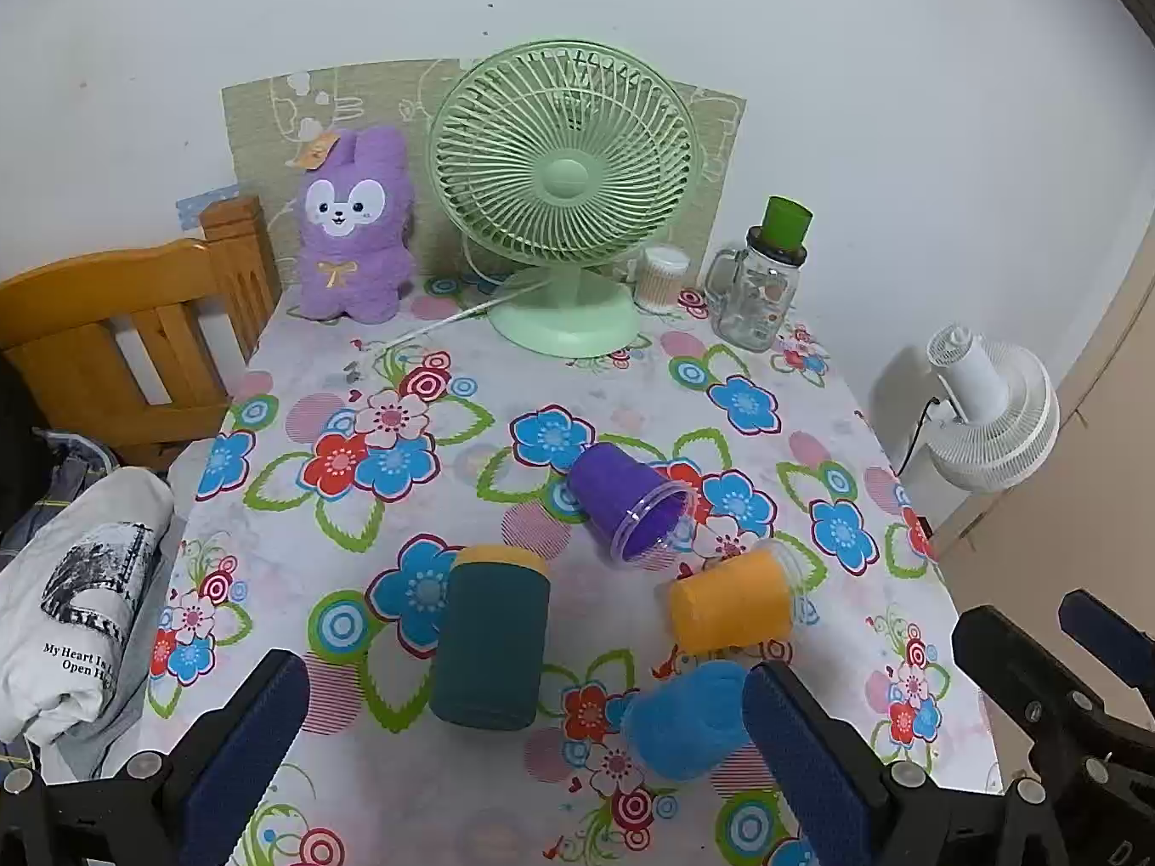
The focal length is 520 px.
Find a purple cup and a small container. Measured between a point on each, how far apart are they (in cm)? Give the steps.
Purple cup: pixel (628, 500), depth ≈ 35.2 cm
Small container: pixel (661, 267), depth ≈ 55.7 cm
Difference in the image plane ≈ 29.2 cm
Depth difference = 55.7 - 35.2 = 20.5 cm
Total distance = √(difference in the image plane² + depth difference²) = √(29.2² + 20.5²) = 35.7 cm
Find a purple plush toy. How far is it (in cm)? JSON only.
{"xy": [354, 263], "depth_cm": 49.8}
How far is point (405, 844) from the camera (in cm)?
26.8
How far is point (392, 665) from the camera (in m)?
0.339
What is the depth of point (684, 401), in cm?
51.4
